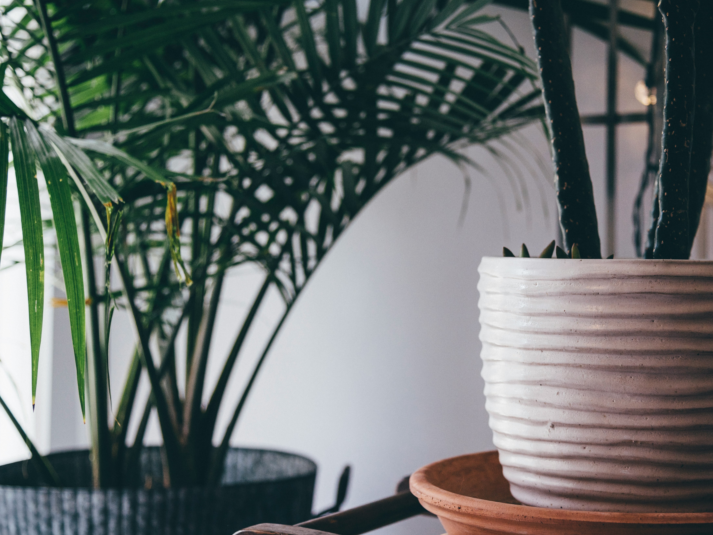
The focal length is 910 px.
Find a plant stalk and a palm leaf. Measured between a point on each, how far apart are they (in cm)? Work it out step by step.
Plant stalk: at (705, 91), depth ≈ 72.8 cm
Palm leaf: at (66, 246), depth ≈ 69.2 cm
Difference across the image ≈ 51.2 cm
Depth difference = 72.8 − 69.2 = 3.6 cm
Distance = √(difference across the image² + depth difference²) = √(51.2² + 3.6²) = 51.3 cm
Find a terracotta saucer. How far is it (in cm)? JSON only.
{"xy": [629, 533], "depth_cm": 56.7}
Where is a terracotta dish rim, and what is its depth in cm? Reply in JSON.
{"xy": [557, 517], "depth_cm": 57.9}
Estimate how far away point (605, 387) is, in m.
0.598
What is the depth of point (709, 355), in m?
0.595
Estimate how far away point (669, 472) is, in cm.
59.9
